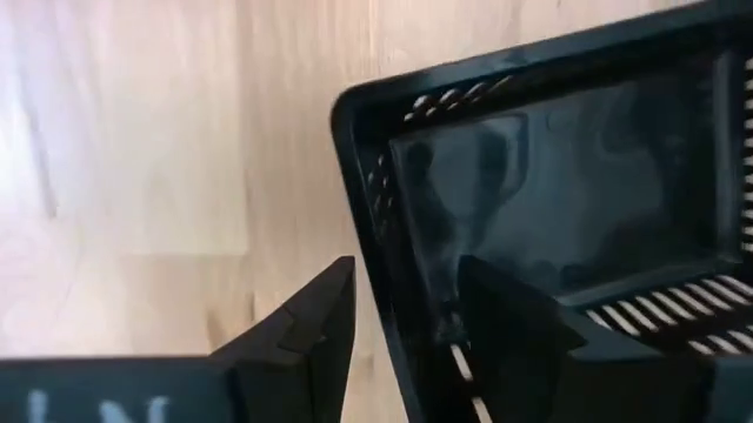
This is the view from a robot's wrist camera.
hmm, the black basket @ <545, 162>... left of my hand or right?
right
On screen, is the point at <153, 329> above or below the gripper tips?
below
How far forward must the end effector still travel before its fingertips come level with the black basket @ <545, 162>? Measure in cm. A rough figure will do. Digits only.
5
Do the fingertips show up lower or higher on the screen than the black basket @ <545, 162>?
lower
